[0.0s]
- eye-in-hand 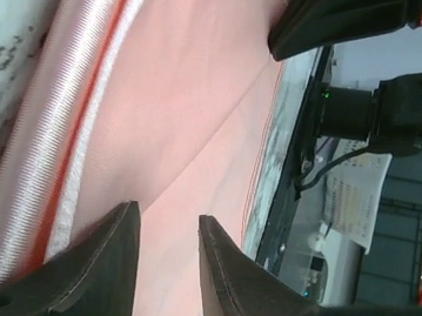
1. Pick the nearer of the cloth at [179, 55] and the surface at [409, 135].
cloth at [179, 55]
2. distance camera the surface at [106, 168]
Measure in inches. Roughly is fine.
6
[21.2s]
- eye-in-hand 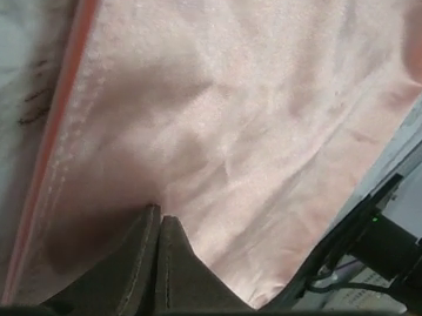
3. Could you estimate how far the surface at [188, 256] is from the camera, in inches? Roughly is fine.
4
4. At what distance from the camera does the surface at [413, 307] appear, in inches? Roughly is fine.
20
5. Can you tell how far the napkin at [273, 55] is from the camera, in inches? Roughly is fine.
6
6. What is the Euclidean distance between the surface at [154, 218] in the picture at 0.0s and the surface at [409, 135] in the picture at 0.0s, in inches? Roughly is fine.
16
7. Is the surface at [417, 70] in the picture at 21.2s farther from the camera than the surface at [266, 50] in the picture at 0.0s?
No
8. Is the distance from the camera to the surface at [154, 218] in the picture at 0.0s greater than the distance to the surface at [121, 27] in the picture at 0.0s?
Yes
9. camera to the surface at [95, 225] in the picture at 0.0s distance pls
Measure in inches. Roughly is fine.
5
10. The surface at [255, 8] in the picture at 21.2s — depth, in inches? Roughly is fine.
5
